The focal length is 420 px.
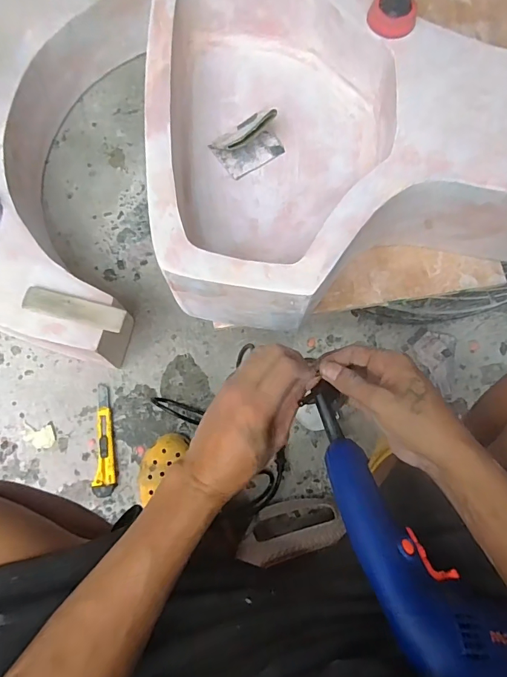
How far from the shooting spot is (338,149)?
49.1 cm

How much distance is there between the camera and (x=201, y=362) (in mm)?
762

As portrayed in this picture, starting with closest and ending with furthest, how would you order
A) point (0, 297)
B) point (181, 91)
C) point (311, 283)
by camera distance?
point (311, 283) → point (181, 91) → point (0, 297)

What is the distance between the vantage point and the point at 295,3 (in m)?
0.466

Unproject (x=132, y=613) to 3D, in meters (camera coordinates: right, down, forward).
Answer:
(-0.086, 0.194, 0.300)

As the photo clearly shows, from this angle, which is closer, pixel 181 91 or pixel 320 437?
pixel 181 91

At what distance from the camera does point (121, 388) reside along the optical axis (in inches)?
29.31

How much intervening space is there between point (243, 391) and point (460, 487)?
0.602 feet

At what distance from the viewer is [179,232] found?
38.1cm

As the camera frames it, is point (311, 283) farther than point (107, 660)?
Yes

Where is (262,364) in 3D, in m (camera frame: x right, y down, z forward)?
(0.008, 0.022, 0.347)

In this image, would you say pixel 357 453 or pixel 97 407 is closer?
pixel 357 453

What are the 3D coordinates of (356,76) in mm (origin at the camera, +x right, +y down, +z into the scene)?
(117, -297, 480)

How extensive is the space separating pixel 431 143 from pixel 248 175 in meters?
0.192

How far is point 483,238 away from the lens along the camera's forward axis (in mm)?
480

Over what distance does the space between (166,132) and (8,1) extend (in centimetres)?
66.3

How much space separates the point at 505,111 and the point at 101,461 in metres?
0.721

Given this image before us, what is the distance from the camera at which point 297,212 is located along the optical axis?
472mm

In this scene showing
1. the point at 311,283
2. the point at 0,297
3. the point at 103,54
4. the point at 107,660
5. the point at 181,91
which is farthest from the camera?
the point at 103,54

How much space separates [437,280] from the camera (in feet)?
1.658

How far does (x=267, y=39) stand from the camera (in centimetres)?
51.5

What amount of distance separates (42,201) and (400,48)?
694 millimetres

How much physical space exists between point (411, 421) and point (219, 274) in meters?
0.202
